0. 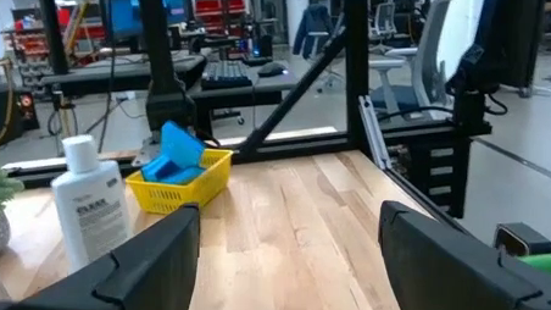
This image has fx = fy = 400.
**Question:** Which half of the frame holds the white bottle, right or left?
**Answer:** Left.

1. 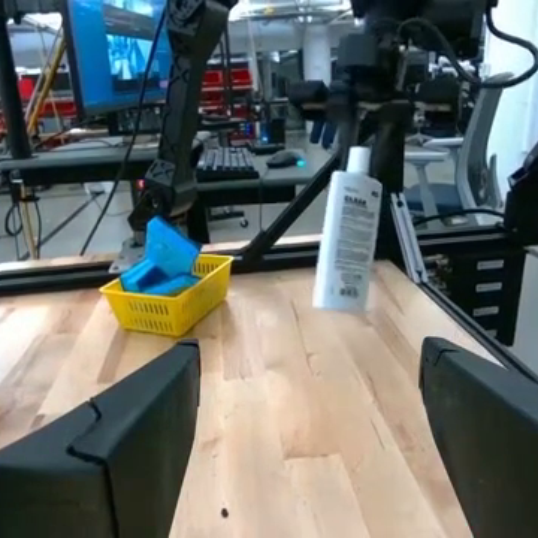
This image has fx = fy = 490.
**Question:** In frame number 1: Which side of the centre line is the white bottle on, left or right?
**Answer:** Right.

